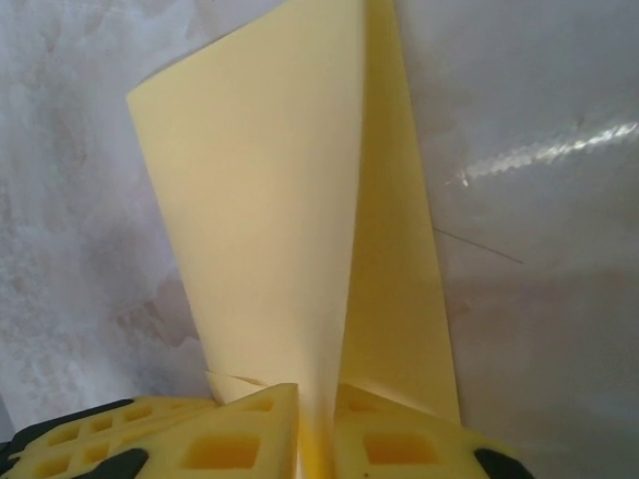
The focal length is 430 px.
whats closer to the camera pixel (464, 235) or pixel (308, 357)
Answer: pixel (464, 235)
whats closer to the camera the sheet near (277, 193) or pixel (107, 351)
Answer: the sheet near (277, 193)
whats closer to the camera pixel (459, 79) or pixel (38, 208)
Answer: pixel (459, 79)
